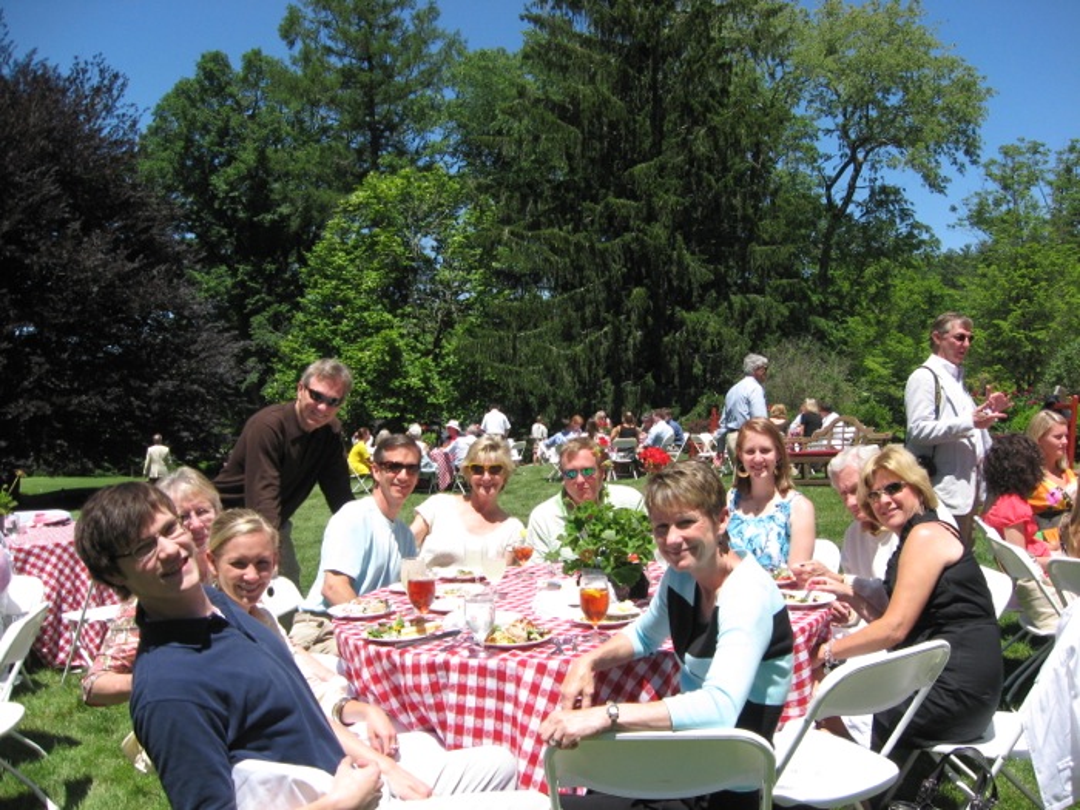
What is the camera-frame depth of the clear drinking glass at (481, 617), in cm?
299.2
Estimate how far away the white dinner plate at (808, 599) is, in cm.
343.2
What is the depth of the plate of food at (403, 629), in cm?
313.5
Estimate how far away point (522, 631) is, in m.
3.016
